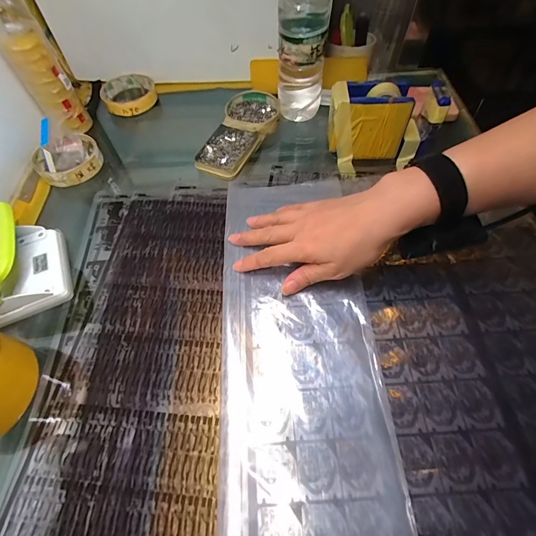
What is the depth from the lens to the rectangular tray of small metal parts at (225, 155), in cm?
42.7
